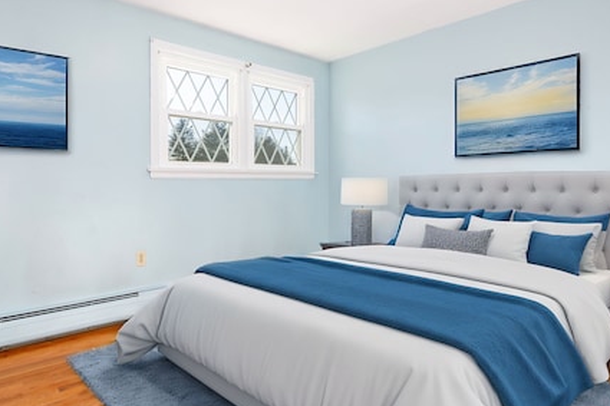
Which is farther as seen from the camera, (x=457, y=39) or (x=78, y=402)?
(x=457, y=39)

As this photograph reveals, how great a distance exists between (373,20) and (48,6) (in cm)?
247

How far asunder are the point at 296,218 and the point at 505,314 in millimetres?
2964

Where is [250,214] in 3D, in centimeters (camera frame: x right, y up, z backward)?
(-53, -11, -408)

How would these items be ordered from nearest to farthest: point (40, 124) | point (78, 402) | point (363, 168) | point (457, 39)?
point (78, 402) < point (40, 124) < point (457, 39) < point (363, 168)

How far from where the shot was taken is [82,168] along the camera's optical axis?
9.88 feet

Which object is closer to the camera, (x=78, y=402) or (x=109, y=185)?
(x=78, y=402)

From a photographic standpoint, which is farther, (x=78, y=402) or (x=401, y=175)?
(x=401, y=175)

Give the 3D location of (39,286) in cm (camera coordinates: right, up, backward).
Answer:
(-181, -56, -284)

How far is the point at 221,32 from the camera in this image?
12.3 feet

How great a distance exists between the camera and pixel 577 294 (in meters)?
2.07

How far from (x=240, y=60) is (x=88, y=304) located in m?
2.43

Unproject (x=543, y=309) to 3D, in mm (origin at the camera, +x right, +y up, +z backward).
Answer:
(946, -421, -1776)

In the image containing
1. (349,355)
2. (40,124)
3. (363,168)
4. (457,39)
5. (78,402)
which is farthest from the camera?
(363,168)

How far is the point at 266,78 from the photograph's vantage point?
13.7 ft

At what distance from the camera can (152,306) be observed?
2.34 m

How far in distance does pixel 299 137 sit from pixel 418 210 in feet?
5.26

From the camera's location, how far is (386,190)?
397cm

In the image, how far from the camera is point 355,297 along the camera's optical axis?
1826mm

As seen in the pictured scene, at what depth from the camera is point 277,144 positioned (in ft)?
14.4

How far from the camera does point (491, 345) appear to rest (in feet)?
4.71

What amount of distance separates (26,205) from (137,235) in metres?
0.80

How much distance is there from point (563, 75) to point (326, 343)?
273 centimetres
